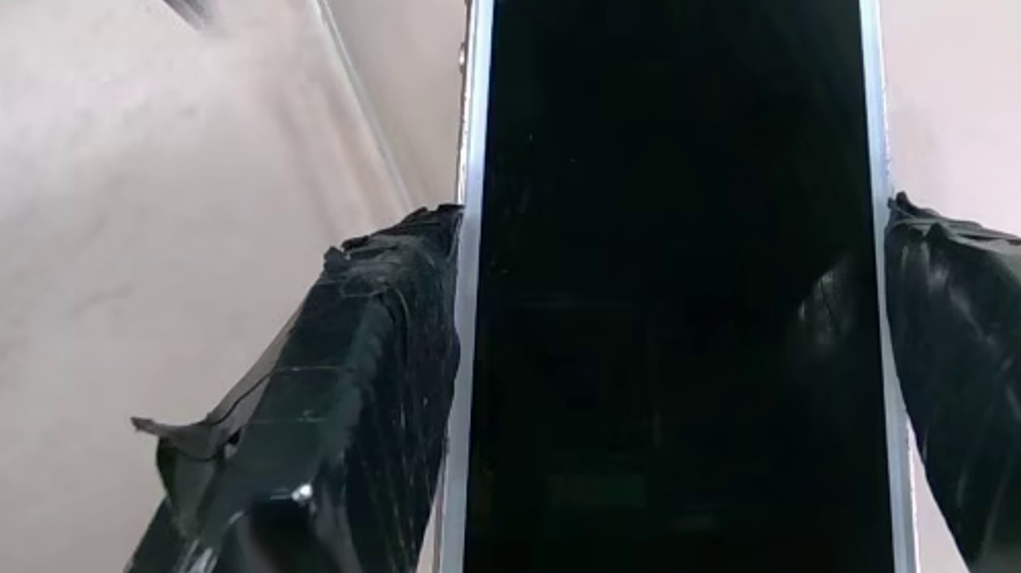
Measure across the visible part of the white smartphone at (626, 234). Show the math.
Physical size ≈ 5.2 cm
Endpoints: (465, 234), (882, 234)
Apparent size = 882 - 465 = 417 px
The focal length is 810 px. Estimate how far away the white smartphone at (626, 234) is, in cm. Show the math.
Depth = focal length · physical size / apparent size = 810 · 5.2 / 417 = 10.1 cm
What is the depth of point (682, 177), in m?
0.102
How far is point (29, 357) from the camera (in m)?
0.155
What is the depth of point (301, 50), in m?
0.186
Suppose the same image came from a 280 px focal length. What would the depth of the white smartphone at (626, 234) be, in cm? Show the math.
Depth = focal length · physical size / apparent size = 280 · 5.2 / 417 = 3.5 cm
